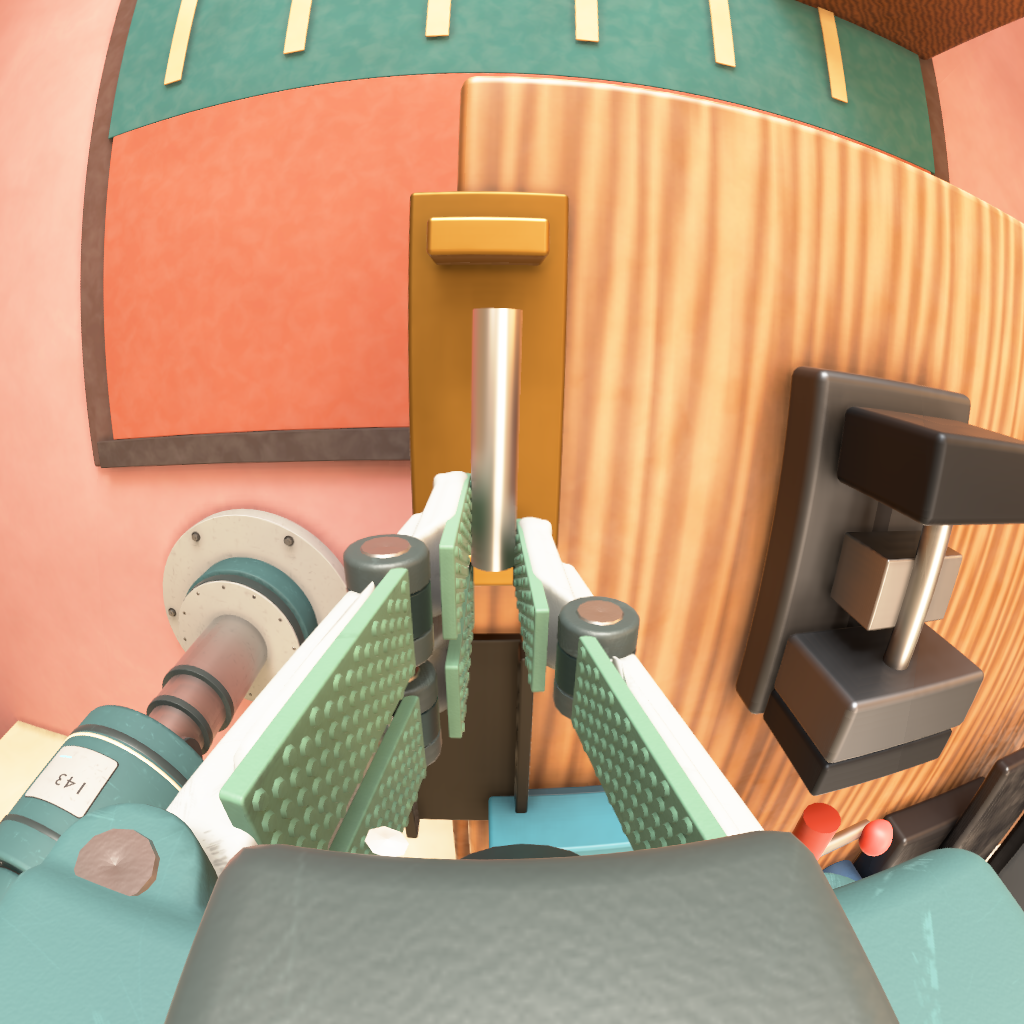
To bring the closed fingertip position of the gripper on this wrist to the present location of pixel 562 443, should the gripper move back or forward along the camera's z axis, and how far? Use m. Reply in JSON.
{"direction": "forward", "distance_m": 0.134}

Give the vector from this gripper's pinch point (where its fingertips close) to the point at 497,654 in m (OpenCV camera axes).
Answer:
(-0.004, 0.078, 0.184)

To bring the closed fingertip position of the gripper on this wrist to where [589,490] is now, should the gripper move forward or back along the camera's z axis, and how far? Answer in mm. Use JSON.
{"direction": "forward", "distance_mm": 160}

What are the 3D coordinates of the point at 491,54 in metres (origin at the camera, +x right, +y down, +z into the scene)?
(-0.043, -0.962, 0.818)

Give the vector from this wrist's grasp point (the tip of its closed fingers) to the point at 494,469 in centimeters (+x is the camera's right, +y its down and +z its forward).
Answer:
(0.0, -3.5, -0.3)

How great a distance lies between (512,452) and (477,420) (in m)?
0.016

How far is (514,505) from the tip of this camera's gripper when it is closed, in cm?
2.5

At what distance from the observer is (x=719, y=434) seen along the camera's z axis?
0.326m

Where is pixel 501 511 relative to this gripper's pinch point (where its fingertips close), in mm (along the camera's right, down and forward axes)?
(3, -22, 2)

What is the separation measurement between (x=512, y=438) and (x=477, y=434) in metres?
0.011

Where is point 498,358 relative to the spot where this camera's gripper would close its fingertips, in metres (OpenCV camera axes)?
(0.002, -0.069, -0.015)

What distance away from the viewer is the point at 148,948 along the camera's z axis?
0.026 metres

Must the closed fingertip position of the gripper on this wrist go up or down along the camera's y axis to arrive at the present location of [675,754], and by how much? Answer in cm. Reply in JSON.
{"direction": "down", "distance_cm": 1.9}

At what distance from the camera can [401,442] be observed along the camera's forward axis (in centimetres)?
108.2

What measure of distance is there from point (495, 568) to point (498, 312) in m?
0.085

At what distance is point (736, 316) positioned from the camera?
0.301 meters

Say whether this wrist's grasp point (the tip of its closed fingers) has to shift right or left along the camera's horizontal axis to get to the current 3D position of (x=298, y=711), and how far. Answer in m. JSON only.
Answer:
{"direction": "left", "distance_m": 0.023}

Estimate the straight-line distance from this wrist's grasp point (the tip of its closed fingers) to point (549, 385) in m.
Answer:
0.155

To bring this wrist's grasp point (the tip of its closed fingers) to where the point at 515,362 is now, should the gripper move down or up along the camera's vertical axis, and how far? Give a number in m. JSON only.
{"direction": "up", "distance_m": 0.069}

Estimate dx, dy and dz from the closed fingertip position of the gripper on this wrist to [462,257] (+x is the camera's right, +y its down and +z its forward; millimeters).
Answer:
(-19, -149, 68)
